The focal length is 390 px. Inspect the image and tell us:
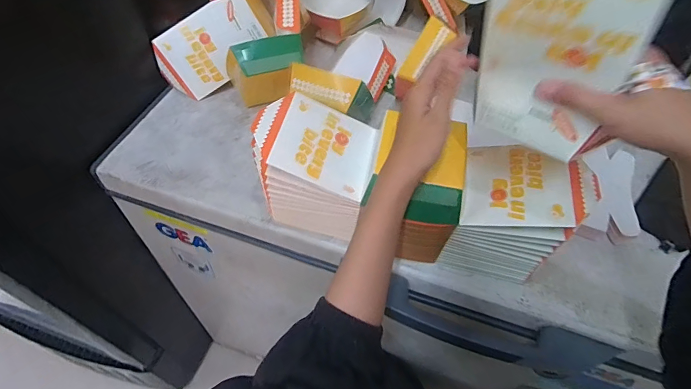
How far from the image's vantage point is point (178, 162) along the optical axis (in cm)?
56.7

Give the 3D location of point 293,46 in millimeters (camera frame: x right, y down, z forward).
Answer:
(-77, -218, 576)

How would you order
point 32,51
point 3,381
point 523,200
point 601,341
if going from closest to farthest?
point 523,200, point 601,341, point 32,51, point 3,381

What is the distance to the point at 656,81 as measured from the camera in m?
0.265

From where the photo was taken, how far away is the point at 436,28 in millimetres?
572

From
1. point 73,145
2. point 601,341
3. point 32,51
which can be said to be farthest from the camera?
point 73,145

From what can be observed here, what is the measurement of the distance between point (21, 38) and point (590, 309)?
0.783 metres

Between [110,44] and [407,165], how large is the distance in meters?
0.534

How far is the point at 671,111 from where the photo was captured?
10.50 inches

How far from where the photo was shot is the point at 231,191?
1.752ft

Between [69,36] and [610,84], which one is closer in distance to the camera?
[610,84]

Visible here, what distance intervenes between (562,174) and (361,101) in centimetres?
26.7

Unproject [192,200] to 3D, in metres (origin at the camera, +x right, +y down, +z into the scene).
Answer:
(-0.207, 0.008, 0.525)

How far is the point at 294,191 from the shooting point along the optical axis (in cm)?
43.6

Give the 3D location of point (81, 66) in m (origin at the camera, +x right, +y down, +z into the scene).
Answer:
(-0.387, -0.187, 0.571)

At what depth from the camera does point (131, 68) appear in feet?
2.081

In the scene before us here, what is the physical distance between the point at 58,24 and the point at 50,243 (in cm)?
30.3

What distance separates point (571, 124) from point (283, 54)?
15.83 inches

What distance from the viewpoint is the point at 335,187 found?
16.55 inches

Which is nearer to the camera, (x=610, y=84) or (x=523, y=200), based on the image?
(x=610, y=84)

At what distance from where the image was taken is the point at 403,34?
70.2cm

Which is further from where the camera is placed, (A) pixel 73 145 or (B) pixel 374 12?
(B) pixel 374 12

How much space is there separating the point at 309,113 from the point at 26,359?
1630mm
